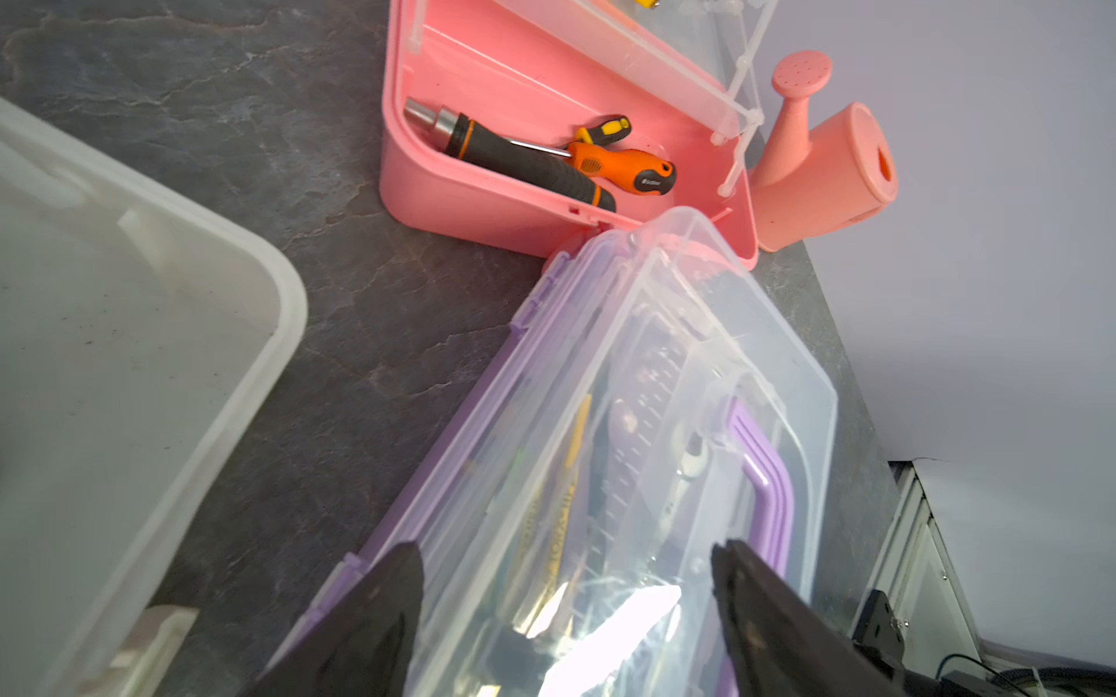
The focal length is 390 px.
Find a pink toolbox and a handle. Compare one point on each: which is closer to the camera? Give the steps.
Pink toolbox: pixel (536, 66), depth ≈ 29.3 cm
Handle: pixel (474, 146), depth ≈ 24.1 cm
Compare the depths: 24.1 < 29.3
Closer: handle
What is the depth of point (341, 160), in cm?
21.5
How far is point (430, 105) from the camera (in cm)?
25.1
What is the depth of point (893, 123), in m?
0.450
